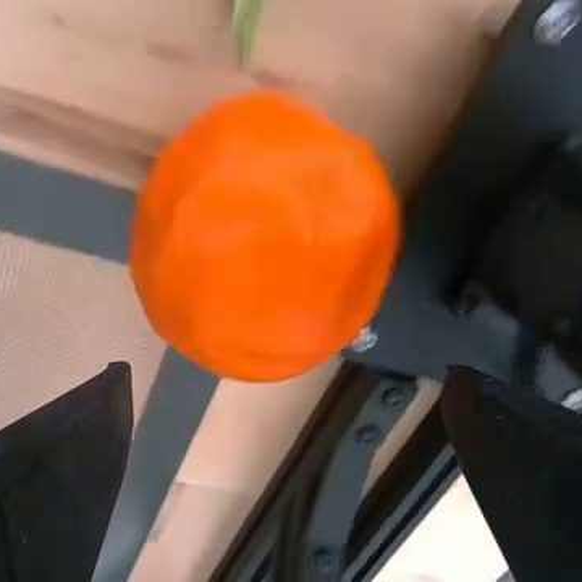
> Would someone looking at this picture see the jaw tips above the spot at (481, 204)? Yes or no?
No.
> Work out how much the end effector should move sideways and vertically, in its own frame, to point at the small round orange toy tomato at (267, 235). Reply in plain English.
The sideways and vertical offset from the gripper's axis to the small round orange toy tomato at (267, 235) is 6 millimetres to the left and 27 millimetres up.
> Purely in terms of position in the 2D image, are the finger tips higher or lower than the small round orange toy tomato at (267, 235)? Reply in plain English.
The finger tips are lower in the 2D image.
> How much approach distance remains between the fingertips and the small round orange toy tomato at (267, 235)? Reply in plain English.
The axial distance from the jaws to the small round orange toy tomato at (267, 235) is 19 millimetres.
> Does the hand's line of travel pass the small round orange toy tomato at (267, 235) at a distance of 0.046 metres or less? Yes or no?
Yes.
